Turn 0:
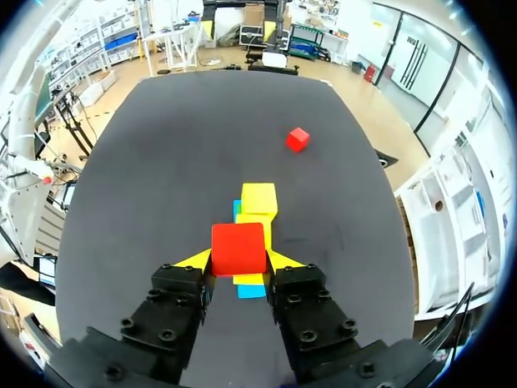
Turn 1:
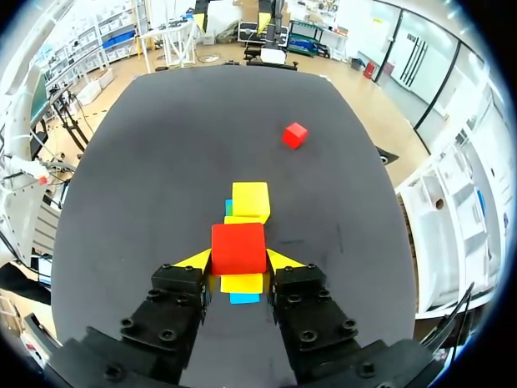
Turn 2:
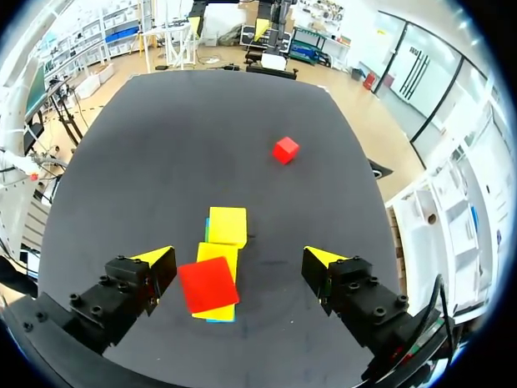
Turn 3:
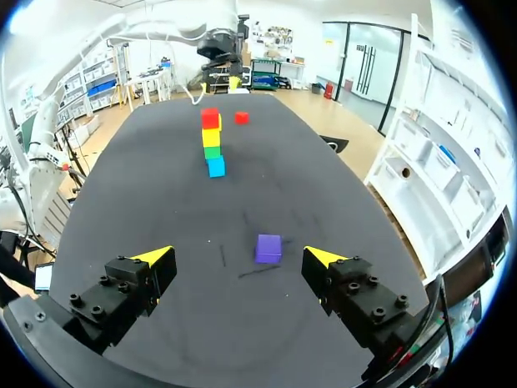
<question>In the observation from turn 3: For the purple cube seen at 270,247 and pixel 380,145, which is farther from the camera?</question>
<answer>pixel 380,145</answer>
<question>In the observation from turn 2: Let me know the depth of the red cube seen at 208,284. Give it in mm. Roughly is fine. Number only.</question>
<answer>103</answer>
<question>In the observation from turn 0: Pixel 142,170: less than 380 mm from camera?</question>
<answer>yes</answer>
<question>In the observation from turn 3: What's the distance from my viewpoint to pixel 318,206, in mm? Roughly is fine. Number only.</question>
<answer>307</answer>
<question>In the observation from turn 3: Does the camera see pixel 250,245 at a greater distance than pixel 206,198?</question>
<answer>no</answer>
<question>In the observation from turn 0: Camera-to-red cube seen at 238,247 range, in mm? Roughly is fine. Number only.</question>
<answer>101</answer>
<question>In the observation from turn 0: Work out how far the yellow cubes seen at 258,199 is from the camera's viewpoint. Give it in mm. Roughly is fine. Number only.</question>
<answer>157</answer>
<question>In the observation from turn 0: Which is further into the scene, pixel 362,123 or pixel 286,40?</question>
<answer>pixel 286,40</answer>
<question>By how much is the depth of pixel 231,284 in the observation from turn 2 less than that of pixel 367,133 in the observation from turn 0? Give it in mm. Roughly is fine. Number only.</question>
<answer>1547</answer>
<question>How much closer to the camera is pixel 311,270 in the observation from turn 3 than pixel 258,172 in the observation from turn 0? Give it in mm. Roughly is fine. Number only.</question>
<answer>188</answer>
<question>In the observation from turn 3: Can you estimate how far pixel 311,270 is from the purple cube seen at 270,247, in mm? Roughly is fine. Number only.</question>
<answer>126</answer>
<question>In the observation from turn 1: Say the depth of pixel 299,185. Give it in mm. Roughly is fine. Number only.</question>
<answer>260</answer>
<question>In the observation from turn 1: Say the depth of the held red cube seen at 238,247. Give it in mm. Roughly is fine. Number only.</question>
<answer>102</answer>
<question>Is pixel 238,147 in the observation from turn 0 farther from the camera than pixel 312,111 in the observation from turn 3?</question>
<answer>no</answer>
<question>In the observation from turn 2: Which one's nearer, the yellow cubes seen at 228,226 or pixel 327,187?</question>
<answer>yellow cubes seen at 228,226</answer>
